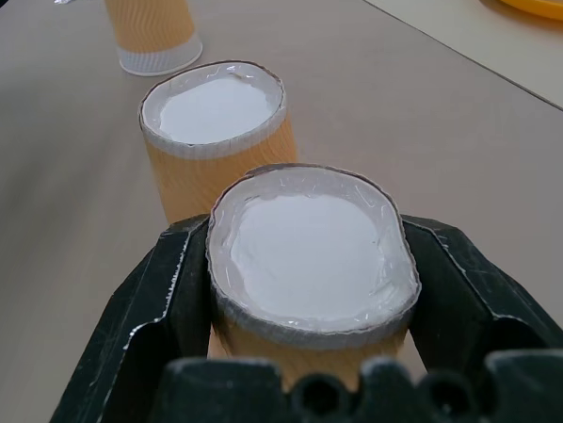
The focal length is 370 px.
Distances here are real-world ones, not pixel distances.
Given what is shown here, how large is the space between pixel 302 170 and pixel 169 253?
1.77 inches

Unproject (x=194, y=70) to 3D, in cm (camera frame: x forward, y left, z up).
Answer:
(14.6, 3.4, 5.6)

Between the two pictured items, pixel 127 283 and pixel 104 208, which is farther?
pixel 104 208

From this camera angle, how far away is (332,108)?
0.879 feet

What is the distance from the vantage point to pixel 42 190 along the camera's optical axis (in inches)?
8.91

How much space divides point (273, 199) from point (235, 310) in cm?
3.3

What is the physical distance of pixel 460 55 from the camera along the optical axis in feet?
1.02

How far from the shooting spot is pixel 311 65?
31.1 cm

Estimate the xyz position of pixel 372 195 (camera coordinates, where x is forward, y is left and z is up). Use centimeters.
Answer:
(9.6, -2.3, 0.4)

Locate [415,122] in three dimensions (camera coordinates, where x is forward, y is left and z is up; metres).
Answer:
(0.253, -0.091, 0.061)

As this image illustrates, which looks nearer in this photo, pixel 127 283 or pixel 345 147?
pixel 127 283

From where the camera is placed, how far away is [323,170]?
0.10m

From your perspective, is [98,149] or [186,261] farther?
[98,149]

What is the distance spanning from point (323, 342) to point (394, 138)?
0.654 feet

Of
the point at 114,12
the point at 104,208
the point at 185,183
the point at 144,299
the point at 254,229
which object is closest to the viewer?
the point at 144,299

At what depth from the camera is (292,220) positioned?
0.09 meters

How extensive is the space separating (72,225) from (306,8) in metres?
0.32

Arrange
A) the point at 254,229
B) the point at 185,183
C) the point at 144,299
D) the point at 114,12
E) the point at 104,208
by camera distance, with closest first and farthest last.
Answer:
the point at 144,299, the point at 254,229, the point at 185,183, the point at 104,208, the point at 114,12

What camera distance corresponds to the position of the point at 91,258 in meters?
0.19

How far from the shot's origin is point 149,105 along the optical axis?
0.13 metres

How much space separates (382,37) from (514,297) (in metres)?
0.33

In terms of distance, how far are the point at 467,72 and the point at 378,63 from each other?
0.223 ft

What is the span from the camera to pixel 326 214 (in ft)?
0.30
